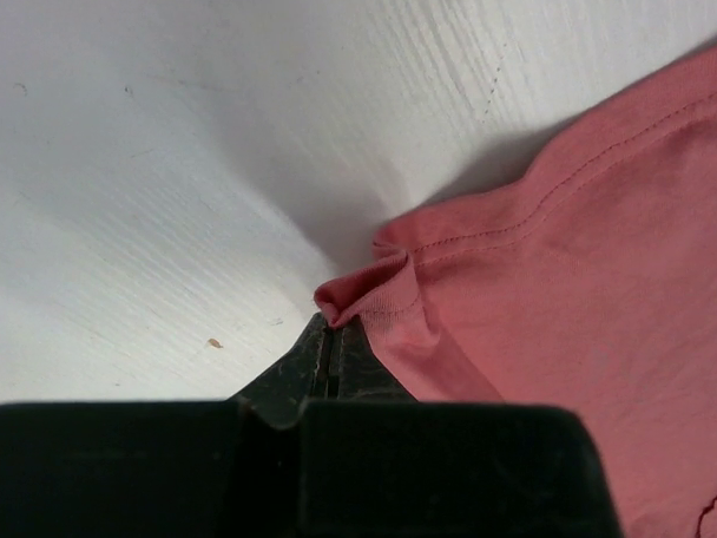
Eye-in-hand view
deeper object, the spot at pixel (712, 366) vs the spot at pixel (682, 103):
The spot at pixel (712, 366).
measured depth of the spot at pixel (689, 128):
14 cm.
depth to the spot at pixel (570, 386):
24 cm.
camera-to-spot at pixel (439, 93) distance:
13 cm.
the spot at pixel (201, 435) camera distance:
3 cm.
point-to-point distance the spot at pixel (439, 93)–the spot at pixel (201, 435):
12 cm.
depth reading for the spot at pixel (683, 406):
27 cm.
the spot at pixel (712, 366) → the spot at pixel (682, 103) length:
18 cm.
